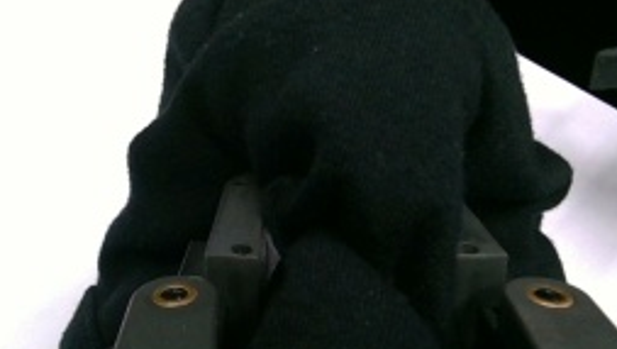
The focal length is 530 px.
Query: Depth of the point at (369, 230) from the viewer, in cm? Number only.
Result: 7.2
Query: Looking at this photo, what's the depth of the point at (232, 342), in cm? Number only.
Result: 8.3
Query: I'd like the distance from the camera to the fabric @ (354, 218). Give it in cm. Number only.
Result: 7.3
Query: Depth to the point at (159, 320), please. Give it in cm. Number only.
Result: 6.7
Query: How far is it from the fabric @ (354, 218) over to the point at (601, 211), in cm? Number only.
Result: 33.1
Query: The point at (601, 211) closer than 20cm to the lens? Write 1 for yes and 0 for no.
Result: 0
